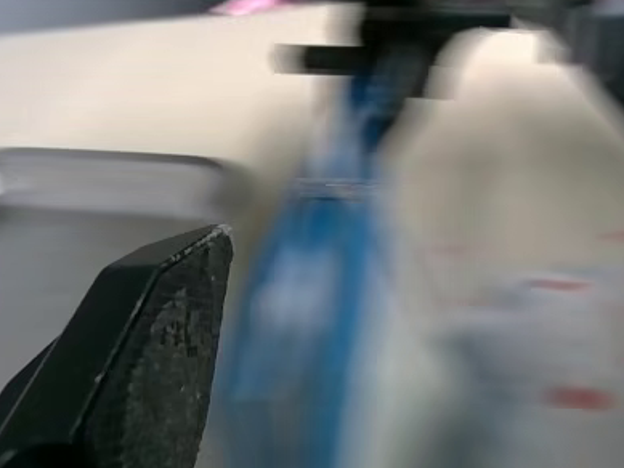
Query: What's the camera's distance to the spot at pixel (546, 308) in m? Round it. Format: JSON
Result: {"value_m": 0.24}
Query: what's the real distance the spot at pixel (475, 342) to the spot at pixel (135, 287)
Answer in m. Round it. Format: JSON
Result: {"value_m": 0.18}
Query: Between the spot at pixel (475, 342) and the spot at pixel (151, 412), what's closest to the camera? Format: JSON
Result: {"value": "spot at pixel (151, 412)"}
